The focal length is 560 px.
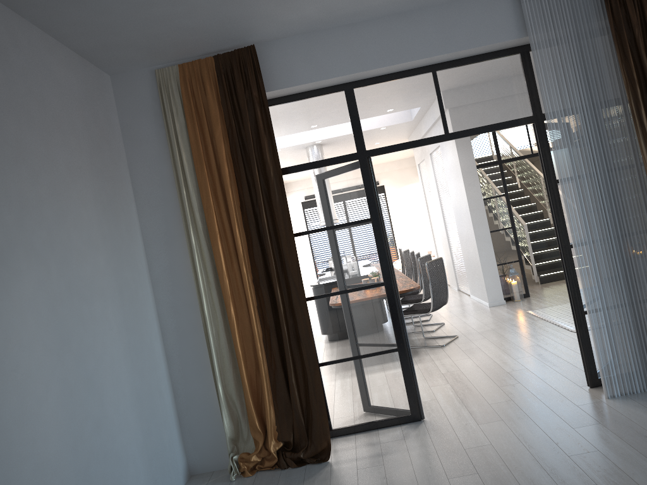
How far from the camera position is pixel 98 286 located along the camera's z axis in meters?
3.33

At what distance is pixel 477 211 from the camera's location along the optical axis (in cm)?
849

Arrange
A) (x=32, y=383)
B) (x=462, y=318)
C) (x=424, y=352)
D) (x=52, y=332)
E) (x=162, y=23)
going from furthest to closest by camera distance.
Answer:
(x=462, y=318) > (x=424, y=352) > (x=162, y=23) > (x=52, y=332) > (x=32, y=383)

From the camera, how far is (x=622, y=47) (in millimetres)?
3986

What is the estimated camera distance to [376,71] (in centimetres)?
425

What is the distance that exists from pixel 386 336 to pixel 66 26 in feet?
10.0

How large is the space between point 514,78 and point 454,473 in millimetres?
2902

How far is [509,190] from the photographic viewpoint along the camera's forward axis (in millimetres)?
12527

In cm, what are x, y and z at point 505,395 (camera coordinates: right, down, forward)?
(148, 136, 453)

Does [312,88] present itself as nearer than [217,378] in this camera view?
No

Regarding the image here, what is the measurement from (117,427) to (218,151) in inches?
77.7

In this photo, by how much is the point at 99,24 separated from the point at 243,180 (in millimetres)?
1370

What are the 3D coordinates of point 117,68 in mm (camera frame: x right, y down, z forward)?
(-1515, -1175, 4127)

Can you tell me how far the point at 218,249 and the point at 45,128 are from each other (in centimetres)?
145

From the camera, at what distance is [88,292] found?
10.5ft

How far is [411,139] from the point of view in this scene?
4.38 m

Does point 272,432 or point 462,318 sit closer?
point 272,432

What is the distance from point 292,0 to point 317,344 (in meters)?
2.51

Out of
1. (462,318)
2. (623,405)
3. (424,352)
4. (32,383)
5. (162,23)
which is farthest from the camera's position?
(462,318)

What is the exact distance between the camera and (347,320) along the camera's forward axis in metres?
4.39

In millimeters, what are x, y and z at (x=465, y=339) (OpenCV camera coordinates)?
(1706, 1343, 6737)

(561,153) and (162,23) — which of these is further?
(561,153)

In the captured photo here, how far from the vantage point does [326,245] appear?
4.40 meters
